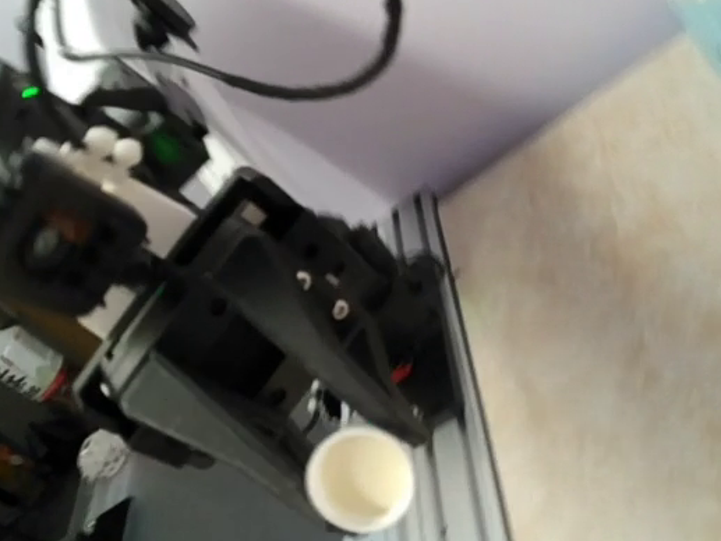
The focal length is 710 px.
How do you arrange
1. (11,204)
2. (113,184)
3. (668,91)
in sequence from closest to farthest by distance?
(11,204)
(113,184)
(668,91)

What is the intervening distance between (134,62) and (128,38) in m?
0.04

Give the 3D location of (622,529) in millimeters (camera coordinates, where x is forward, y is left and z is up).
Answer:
(369, -146, -144)

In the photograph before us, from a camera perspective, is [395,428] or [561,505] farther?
[561,505]

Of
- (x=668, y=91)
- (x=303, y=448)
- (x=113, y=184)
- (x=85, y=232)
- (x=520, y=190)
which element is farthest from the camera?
(x=520, y=190)

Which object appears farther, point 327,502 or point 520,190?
point 520,190

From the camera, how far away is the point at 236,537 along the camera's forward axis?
59.7 centimetres

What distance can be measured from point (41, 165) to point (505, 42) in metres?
0.60

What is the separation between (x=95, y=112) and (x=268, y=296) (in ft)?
0.56

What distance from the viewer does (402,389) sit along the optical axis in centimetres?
56.3

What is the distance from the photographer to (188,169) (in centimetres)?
34.6

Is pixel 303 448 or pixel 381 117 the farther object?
pixel 381 117

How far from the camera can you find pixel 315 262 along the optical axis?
0.821ft

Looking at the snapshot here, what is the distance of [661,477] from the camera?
372 millimetres

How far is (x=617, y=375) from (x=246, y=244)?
12.33 inches

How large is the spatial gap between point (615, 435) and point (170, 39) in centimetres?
43.4

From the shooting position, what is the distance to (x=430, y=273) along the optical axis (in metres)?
0.63

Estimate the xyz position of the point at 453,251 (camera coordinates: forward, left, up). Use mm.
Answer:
(653, -86, 17)

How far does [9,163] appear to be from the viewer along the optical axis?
0.496ft

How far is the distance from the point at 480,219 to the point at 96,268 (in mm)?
508

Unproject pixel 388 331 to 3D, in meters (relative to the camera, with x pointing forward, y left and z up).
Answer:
(0.559, -0.022, -0.048)

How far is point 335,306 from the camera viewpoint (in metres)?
0.23

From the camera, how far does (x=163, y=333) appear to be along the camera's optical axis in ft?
0.69
